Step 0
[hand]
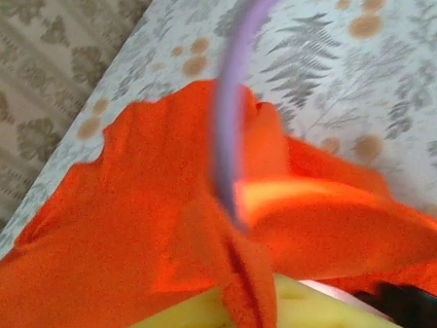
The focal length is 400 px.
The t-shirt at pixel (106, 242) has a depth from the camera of 36.0 centimetres.
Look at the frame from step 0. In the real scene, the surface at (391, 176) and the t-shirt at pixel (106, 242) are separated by 26.8 centimetres, point to point.
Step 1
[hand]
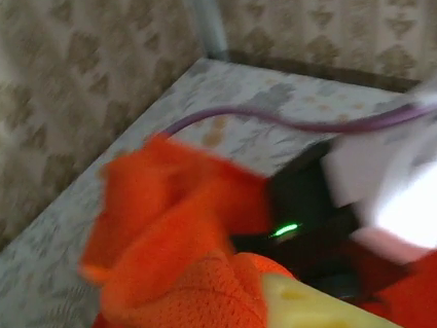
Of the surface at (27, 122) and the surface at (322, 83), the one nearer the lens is the surface at (27, 122).
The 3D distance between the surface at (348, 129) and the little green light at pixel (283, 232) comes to 6.6 centimetres.
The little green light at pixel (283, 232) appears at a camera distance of 21.4 centimetres.
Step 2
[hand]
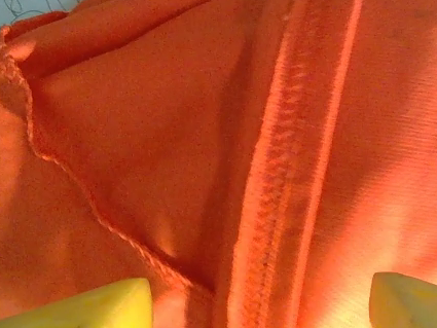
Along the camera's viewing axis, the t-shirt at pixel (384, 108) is 10.3 centimetres out.
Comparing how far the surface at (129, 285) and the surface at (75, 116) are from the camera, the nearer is the surface at (129, 285).
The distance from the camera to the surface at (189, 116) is 12.2 centimetres.
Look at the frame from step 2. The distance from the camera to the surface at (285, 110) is 10.5 centimetres.
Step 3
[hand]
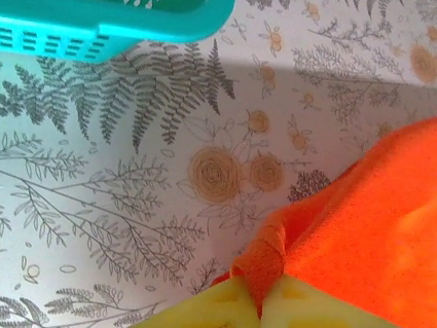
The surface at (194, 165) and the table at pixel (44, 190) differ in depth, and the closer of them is the table at pixel (44, 190).
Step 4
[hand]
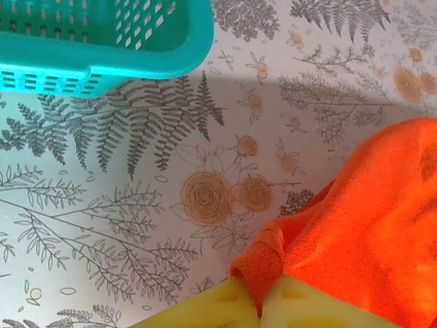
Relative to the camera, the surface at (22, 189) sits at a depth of 24.8 centimetres.
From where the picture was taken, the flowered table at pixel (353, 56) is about 41.5 centimetres away.
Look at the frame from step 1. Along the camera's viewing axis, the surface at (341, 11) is 67.7 centimetres out.
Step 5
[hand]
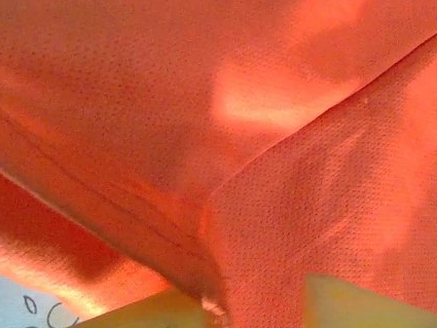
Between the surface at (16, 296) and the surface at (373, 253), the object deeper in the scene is the surface at (373, 253).
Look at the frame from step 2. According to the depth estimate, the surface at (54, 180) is 13.3 centimetres from the camera.
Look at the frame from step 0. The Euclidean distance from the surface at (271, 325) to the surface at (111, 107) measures 57.5 centimetres.
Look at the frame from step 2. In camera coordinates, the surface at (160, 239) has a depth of 12.3 centimetres.
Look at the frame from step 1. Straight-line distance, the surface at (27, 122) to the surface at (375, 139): 54.8 centimetres.
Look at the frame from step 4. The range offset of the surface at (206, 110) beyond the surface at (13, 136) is 6.3 centimetres.
